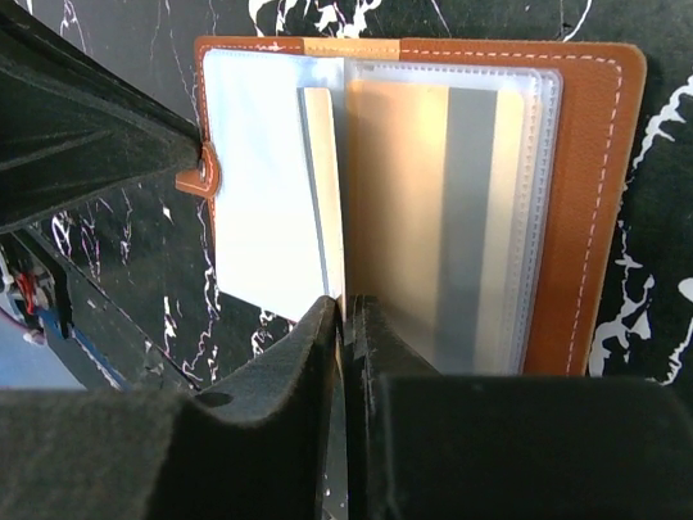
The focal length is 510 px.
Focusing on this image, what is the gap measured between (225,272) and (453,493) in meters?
0.18

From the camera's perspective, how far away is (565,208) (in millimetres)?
108

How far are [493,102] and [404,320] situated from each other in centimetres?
6.7

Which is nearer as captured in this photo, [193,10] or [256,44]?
[256,44]

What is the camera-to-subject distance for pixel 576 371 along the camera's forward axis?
0.399ft

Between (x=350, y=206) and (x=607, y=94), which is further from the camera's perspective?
(x=350, y=206)

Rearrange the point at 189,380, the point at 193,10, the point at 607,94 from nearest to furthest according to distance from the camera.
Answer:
the point at 607,94 → the point at 193,10 → the point at 189,380

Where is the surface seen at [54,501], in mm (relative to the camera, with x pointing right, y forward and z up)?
(-17, 30, -14)

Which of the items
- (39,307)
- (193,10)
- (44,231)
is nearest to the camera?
(193,10)

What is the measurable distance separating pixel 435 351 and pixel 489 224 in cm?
4.4

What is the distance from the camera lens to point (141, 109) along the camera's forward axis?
0.18 metres

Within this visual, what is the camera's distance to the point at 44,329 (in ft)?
1.52

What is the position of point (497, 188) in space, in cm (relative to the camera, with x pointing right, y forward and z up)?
(3.5, 11.5, 1.7)

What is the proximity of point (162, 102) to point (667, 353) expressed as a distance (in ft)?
0.69

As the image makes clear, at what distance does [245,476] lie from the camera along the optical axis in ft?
0.17

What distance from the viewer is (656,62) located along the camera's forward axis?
9.7 cm

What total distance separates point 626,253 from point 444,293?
0.05m

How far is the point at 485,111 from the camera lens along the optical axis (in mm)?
110

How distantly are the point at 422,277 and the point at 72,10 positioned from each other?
0.23 meters

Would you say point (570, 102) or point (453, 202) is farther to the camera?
point (453, 202)

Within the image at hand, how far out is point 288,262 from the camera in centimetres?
17.8

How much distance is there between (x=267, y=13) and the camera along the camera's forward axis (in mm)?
164

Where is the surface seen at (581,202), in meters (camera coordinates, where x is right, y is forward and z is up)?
(0.050, 0.105, 0.012)
